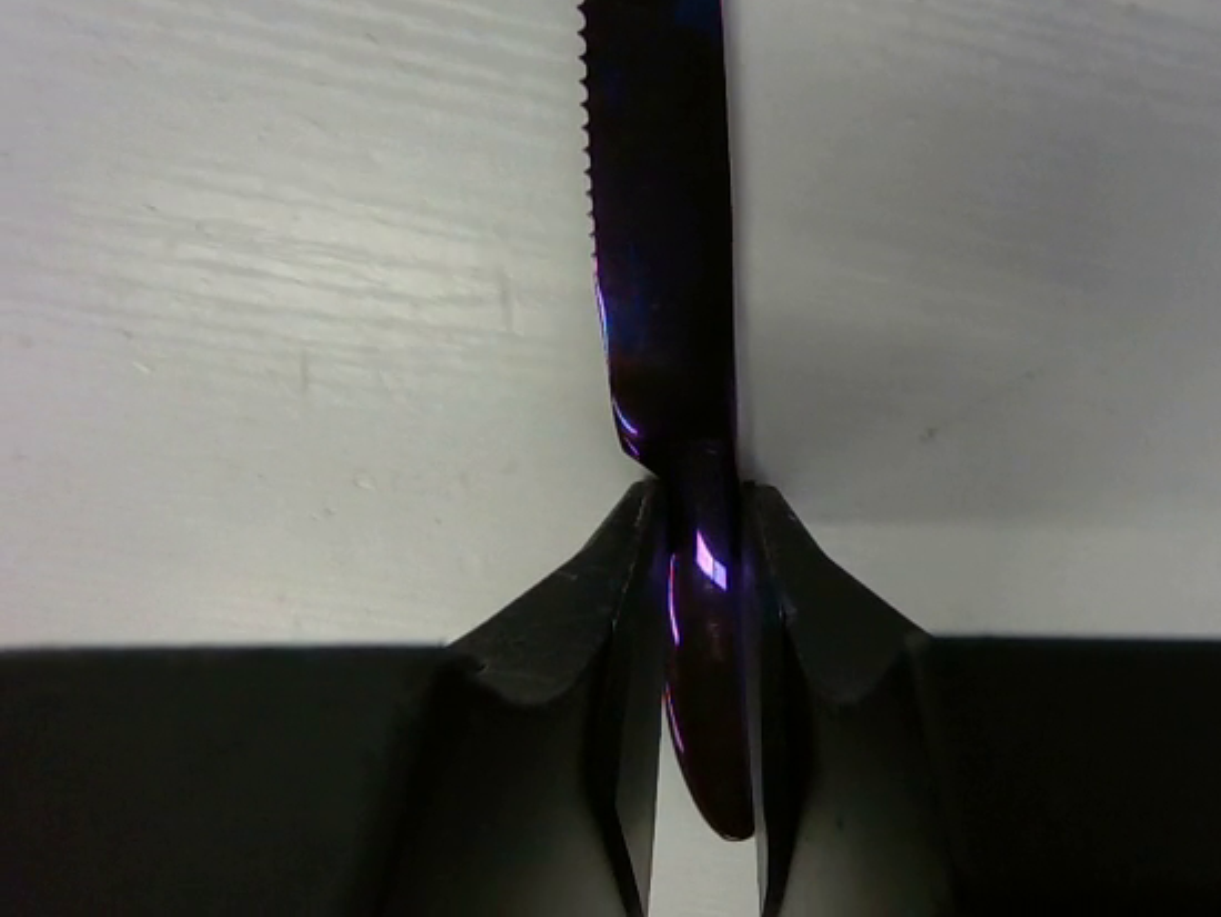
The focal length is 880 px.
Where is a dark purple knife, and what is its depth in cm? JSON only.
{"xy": [658, 138], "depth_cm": 11.3}
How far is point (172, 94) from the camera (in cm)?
11.7
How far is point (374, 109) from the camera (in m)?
0.117
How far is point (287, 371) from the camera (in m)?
0.137
